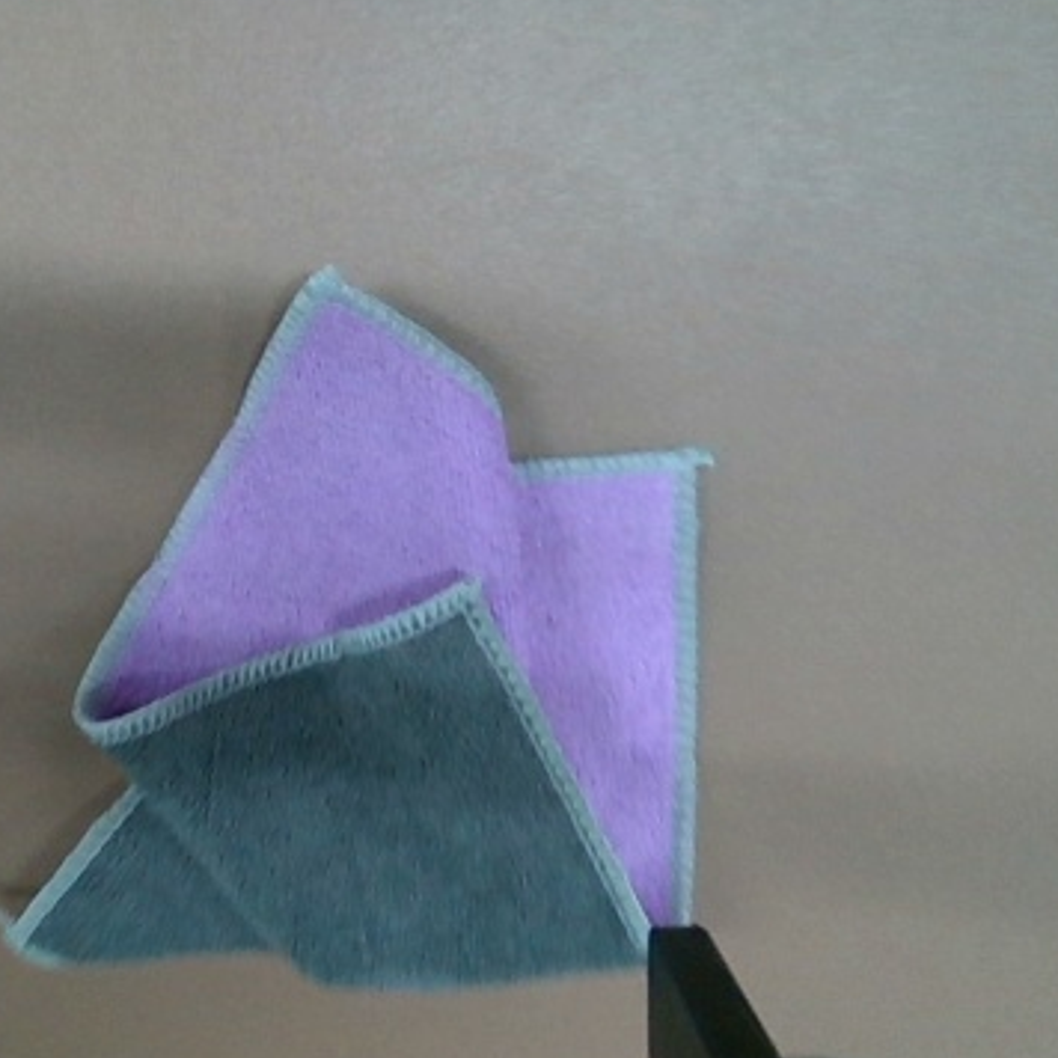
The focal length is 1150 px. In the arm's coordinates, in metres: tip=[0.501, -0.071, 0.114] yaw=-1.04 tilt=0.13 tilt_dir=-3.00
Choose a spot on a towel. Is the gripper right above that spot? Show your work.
Towel: pixel (390, 693)
Going straight down, the gripper lands at: (363, 682)
Error right in the picture ≈ 0.007 m
Error up in the picture ≈ -0.003 m
Picture right, in the arm's axes = (cos(yaw), sin(yaw)) = (cos(-1.04), sin(-1.04)) = (0.506, -0.862)
Picture up, in the arm's axes = (-sin(yaw), cos(yaw)) = (0.862, 0.506)
Move = error right × picture right + error up × picture up = 0.007 × (0.506, -0.862) + (-0.003) × (0.862, 0.506) = (0.001, -0.008) m
New position = tip + move = (0.501, -0.071) + (0.001, -0.008) = (0.502, -0.079) m
Length of the move = √(0.001² + (-0.008)²) = 0.008 m
Lined up (within 0.02 m)? 0.008 < 0.02, so yes
